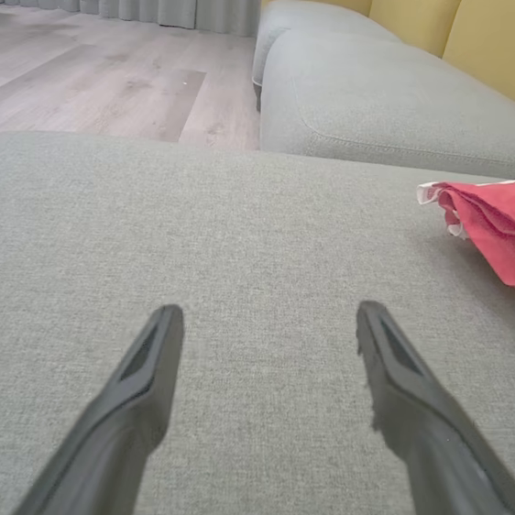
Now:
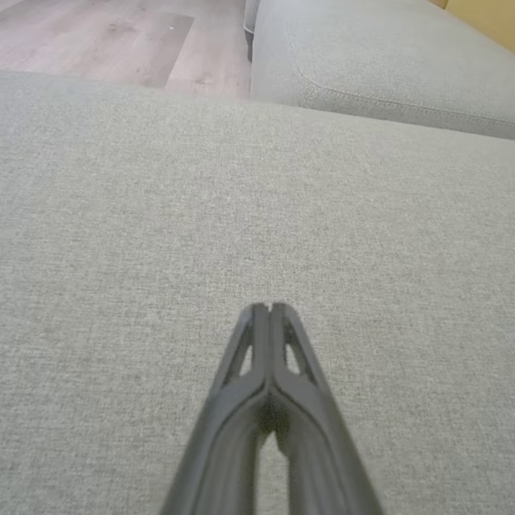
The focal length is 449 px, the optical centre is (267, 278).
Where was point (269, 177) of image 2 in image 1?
[275, 218]
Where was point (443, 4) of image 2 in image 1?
[440, 53]
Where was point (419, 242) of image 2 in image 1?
[409, 272]
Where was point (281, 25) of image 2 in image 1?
[287, 79]
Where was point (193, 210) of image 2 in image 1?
[209, 248]
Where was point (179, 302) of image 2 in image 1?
[198, 326]
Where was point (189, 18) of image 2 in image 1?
[201, 74]
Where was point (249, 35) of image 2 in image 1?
[257, 88]
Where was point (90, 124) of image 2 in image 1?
[117, 176]
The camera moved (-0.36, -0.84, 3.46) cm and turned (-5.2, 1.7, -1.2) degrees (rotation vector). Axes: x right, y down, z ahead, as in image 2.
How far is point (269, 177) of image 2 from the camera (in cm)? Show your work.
In image 1: (275, 218)
Lens distortion: small
Without the rotation = (275, 218) rotated by (5.2, -1.7, 1.2) degrees = (263, 176)
Disparity in x = 263 − 269 = -6 px, too small to triangulate
Estimated depth ≈ 30.0 cm
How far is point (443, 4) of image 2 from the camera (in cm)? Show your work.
In image 1: (440, 53)
Lens distortion: too large to triangulate
Estimated depth ≈ 155.1 cm
